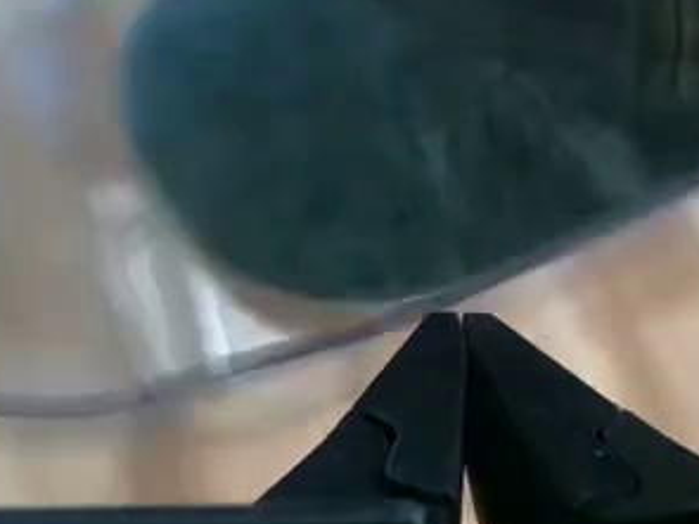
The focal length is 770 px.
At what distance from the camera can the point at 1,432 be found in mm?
187

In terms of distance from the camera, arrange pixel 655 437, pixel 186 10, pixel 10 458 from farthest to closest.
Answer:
1. pixel 186 10
2. pixel 10 458
3. pixel 655 437

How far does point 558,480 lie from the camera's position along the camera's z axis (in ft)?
0.210

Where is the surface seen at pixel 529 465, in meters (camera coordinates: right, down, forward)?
(0.017, 0.019, 0.072)

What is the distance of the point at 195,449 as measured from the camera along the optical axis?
18.5 centimetres

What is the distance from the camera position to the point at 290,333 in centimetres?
19.4

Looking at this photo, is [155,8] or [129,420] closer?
[129,420]

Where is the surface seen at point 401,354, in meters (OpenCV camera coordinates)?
(0.006, 0.011, 0.091)

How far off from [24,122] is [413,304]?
117 mm

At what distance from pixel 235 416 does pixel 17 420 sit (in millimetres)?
51

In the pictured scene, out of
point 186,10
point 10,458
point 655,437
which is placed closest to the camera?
point 655,437

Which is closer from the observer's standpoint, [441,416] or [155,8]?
[441,416]

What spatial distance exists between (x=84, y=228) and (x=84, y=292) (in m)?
0.017

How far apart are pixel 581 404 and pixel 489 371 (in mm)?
13

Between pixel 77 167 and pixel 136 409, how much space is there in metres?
0.067

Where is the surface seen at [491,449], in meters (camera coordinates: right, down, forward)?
(0.016, 0.021, 0.087)

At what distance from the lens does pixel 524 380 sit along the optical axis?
82mm

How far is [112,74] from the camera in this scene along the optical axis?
8.57 inches

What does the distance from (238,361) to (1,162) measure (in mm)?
85

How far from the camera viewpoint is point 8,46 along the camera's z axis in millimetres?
221

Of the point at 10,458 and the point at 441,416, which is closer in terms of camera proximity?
the point at 441,416

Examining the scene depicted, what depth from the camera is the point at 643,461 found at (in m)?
0.064

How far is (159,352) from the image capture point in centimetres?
19.3
